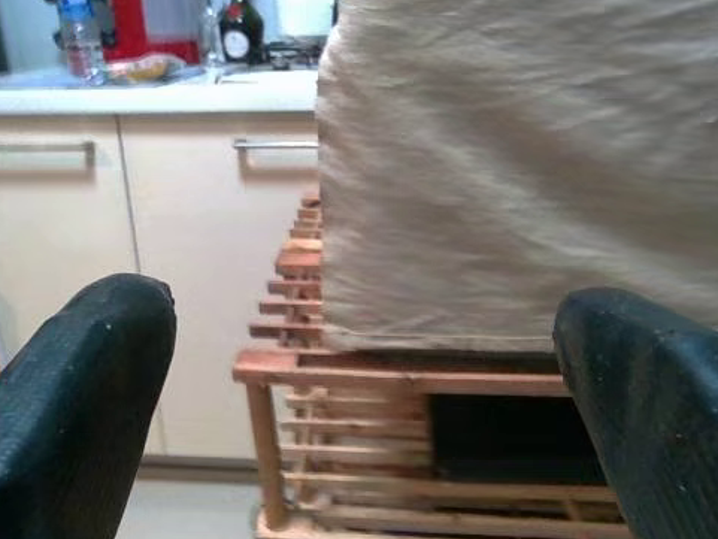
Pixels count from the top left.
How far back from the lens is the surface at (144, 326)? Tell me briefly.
About 8.4 centimeters.
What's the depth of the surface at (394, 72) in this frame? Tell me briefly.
Its depth is about 42.1 centimeters.
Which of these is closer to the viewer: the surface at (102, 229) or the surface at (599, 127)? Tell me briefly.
The closer one is the surface at (599, 127).
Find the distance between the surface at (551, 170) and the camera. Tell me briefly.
That's 43.1 centimeters.
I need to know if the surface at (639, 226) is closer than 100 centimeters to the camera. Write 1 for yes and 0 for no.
1
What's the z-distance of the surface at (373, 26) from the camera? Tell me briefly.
About 41.1 centimeters.
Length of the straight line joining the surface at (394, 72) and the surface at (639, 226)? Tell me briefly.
Roughly 20.6 centimeters in a straight line.
